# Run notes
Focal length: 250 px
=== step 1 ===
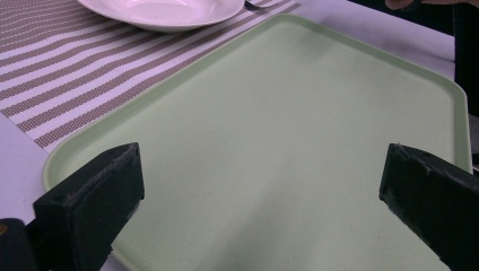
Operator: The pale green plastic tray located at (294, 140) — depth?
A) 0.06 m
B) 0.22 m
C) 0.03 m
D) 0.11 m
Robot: B
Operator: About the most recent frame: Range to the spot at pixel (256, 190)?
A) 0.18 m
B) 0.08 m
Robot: A
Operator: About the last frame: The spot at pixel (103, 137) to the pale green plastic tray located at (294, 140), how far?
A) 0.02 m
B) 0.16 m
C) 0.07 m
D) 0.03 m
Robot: B
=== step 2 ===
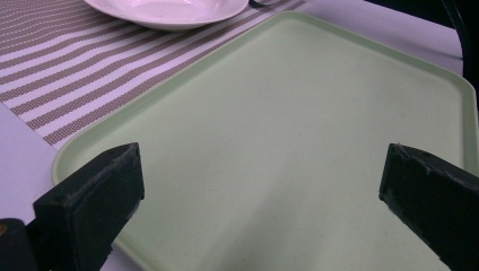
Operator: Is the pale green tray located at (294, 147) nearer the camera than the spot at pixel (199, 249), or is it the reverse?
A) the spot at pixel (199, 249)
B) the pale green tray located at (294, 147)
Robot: A
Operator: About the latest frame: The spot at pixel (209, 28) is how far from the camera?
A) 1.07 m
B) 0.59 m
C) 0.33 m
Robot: C
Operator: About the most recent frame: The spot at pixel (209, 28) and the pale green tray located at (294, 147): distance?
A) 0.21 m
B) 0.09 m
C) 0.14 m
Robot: A
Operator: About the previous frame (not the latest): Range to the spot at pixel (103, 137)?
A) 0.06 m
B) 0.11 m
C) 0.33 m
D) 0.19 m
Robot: D
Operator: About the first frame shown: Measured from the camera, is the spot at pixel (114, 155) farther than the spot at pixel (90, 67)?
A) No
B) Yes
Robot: A
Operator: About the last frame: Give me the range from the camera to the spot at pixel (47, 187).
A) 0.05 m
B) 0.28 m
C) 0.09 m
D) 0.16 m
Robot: D
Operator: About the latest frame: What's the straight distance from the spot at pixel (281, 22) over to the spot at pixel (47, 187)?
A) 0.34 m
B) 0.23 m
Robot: A
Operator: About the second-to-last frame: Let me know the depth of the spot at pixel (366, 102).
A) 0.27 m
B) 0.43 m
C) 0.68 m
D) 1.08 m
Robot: A
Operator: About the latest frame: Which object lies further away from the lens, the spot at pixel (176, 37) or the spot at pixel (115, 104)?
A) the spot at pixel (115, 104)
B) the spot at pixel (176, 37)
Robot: B
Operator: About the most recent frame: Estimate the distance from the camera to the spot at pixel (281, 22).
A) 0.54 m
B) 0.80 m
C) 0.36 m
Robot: C
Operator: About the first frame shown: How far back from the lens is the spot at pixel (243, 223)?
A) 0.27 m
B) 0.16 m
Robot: B
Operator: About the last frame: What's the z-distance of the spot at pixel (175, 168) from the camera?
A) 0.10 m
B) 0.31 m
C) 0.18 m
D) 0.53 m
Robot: C
